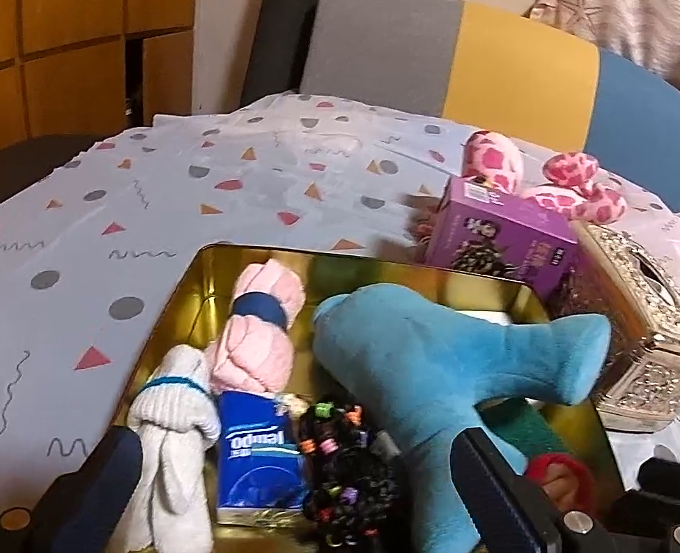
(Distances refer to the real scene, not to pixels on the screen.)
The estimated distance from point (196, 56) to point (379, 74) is 0.742 m.
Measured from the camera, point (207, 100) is 1.421 m away.
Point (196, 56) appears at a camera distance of 1.335 m.
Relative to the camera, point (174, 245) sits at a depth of 0.407 m.
